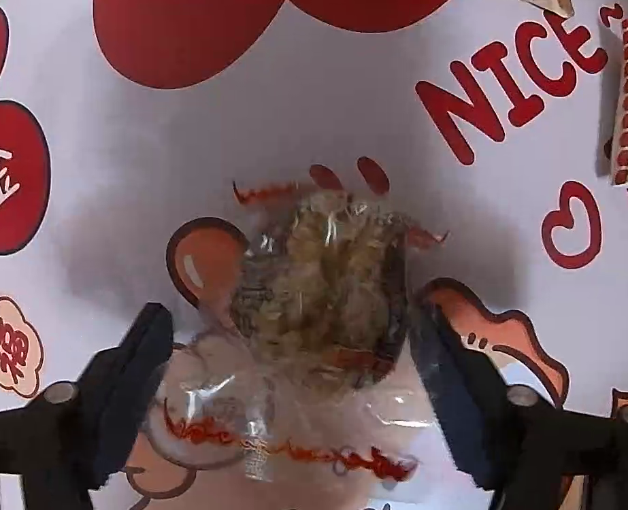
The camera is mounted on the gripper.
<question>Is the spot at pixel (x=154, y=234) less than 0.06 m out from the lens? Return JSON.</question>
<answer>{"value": false}</answer>
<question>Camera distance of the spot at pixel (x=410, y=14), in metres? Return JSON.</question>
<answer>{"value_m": 0.128}</answer>
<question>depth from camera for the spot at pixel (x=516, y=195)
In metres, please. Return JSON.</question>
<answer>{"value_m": 0.129}</answer>
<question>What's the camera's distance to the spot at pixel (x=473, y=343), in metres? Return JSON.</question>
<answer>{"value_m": 0.130}</answer>
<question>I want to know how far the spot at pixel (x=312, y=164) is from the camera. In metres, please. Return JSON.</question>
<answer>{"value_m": 0.128}</answer>
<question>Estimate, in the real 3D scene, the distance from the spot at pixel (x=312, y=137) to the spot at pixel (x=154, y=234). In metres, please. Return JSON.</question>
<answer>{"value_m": 0.060}</answer>
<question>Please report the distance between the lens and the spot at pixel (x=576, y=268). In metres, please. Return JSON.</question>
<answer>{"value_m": 0.130}</answer>
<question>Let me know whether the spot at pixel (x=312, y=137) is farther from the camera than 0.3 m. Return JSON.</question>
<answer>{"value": false}</answer>
